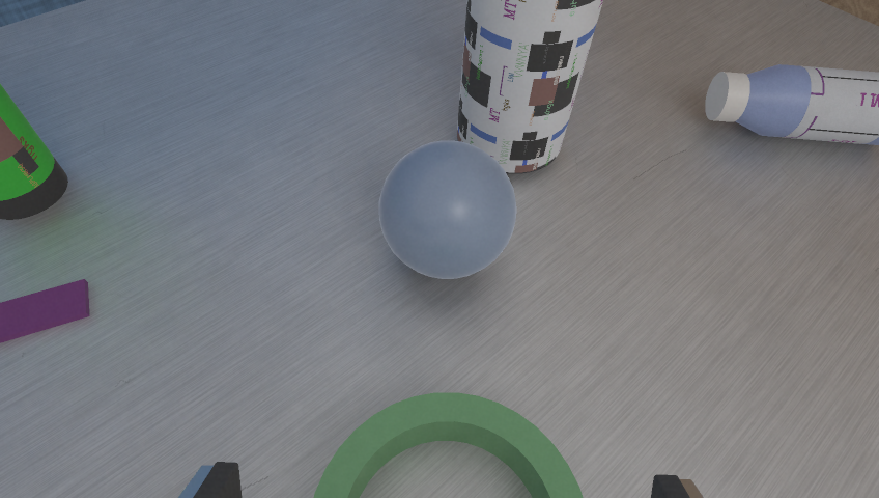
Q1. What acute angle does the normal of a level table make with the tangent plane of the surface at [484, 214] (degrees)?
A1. 40

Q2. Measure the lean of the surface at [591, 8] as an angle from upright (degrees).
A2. 1

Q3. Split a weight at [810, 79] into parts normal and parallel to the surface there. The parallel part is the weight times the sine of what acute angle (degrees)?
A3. 14

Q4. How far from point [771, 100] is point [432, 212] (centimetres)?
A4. 23.6

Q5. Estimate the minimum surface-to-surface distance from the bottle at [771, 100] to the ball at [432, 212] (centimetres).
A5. 16.4

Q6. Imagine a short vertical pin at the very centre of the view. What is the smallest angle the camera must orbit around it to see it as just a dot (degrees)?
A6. 37

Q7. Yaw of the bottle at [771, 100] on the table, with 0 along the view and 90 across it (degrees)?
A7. 88

